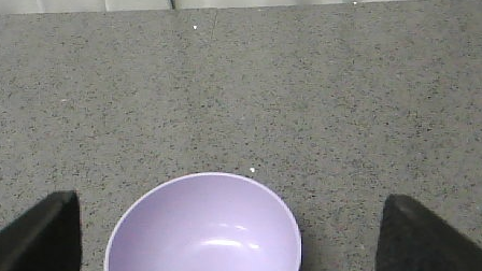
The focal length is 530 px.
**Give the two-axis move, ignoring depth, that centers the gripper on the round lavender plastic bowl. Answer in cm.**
2.0 to the left, 18.6 down

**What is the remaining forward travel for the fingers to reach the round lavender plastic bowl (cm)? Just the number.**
24.0

